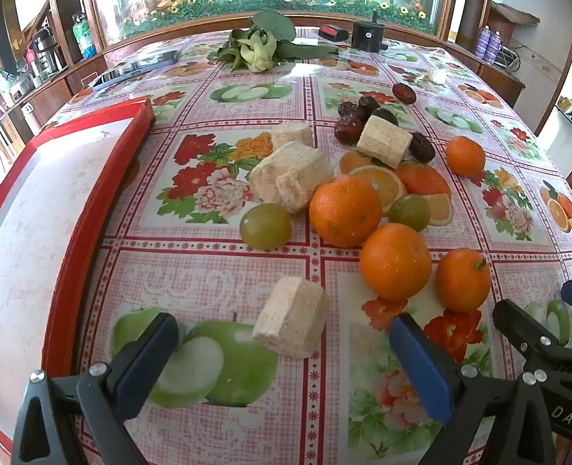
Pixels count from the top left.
(1) Now determine: the point at <383, 434> or the point at <238, 268>, which is farther from the camera?
Solution: the point at <238, 268>
(2) Which sits in front relative to the camera, the point at <275, 310> or the point at <156, 207>?
Solution: the point at <275, 310>
(3) Relative to the camera, is the point at <354, 217> nearer than the point at <383, 64>? Yes or no?
Solution: yes
